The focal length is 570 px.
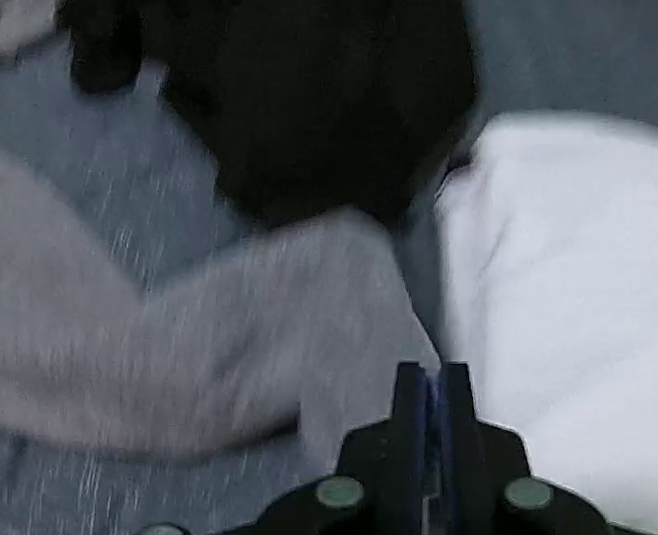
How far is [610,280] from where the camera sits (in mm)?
237

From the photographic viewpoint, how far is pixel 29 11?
474 mm

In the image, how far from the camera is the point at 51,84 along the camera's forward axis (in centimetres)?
44.1

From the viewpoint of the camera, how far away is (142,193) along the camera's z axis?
38.3cm

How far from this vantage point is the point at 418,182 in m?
0.39

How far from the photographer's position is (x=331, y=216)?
33.7cm

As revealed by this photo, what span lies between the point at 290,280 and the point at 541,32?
430 millimetres

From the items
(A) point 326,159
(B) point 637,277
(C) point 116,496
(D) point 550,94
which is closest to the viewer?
(B) point 637,277

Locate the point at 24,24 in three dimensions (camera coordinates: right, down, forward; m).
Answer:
(-0.304, -0.222, 0.459)

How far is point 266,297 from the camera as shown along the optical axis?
0.921 ft

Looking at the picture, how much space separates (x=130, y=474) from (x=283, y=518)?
0.23m

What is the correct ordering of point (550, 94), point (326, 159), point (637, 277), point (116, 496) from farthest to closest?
point (550, 94), point (326, 159), point (116, 496), point (637, 277)

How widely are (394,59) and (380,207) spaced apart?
11.1 cm

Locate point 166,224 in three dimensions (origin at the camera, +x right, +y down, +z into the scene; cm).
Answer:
(-10.8, -2.7, 36.8)

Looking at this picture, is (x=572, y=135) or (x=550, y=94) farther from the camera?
(x=550, y=94)

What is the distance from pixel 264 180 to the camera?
0.33 metres

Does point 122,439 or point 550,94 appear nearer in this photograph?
point 122,439

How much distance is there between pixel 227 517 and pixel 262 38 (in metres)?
0.27

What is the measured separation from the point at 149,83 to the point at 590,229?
14.58 inches

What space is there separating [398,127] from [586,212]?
0.14 meters

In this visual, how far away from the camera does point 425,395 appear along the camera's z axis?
0.12 metres

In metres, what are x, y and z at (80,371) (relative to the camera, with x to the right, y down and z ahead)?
(-0.137, 0.057, 0.287)
